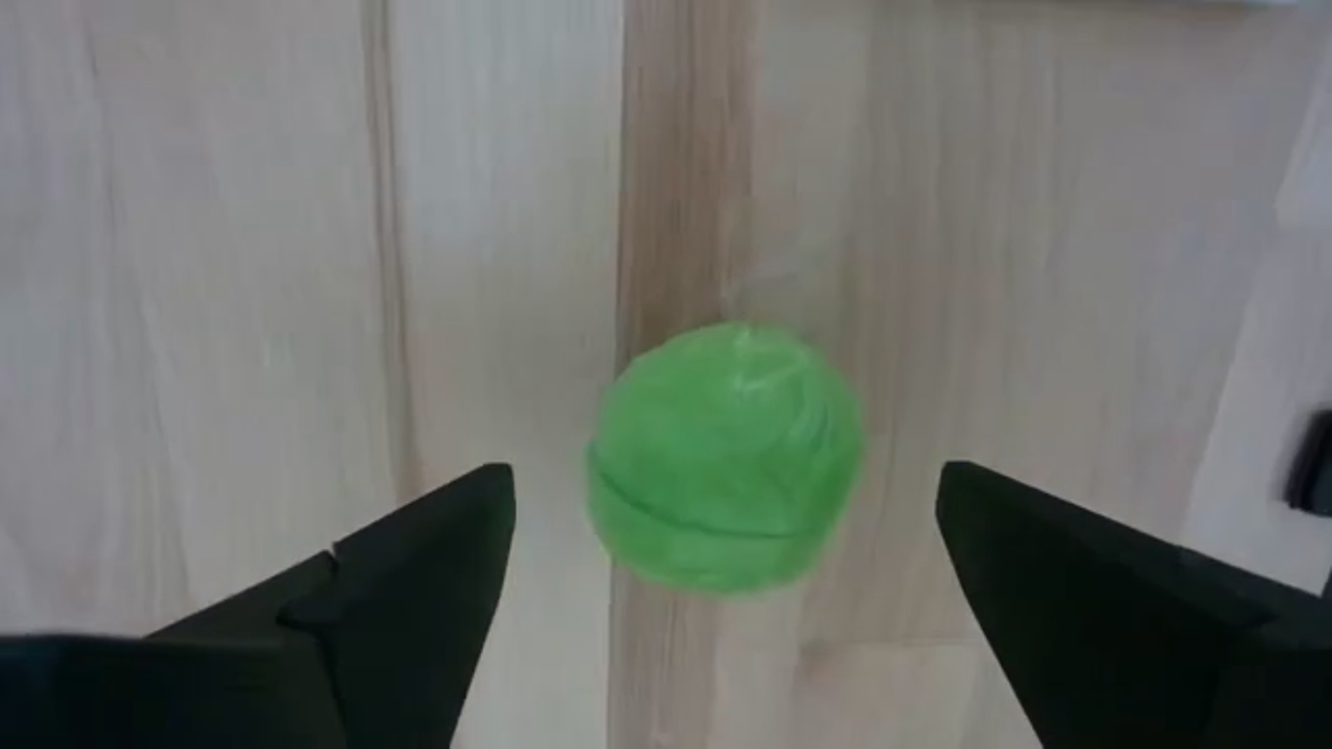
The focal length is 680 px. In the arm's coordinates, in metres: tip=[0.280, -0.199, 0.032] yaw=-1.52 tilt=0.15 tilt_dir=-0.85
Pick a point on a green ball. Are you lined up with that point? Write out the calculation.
Green ball: pixel (725, 458)
Where the gripper would land: (733, 498)
Offset right in the picture ≈ -0.002 m
Offset up in the picture ≈ 0.008 m
Picture right, in the arm's axes = (cos(yaw), sin(yaw)) = (cos(-1.52), sin(-1.52)) = (0.051, -0.999)
Picture up, in the arm's axes = (-sin(yaw), cos(yaw)) = (0.999, 0.051)
Move = offset right × picture right + offset up × picture up = -0.002 × (0.051, -0.999) + 0.008 × (0.999, 0.051) = (0.008, 0.002) m
Target = tip + move = (0.280, -0.199) + (0.008, 0.002) = (0.288, -0.197) m
Distance to move = √(0.008² + 0.002²) = 0.008 m
Lined up (within 0.02 m)? 0.008 < 0.02, so yes
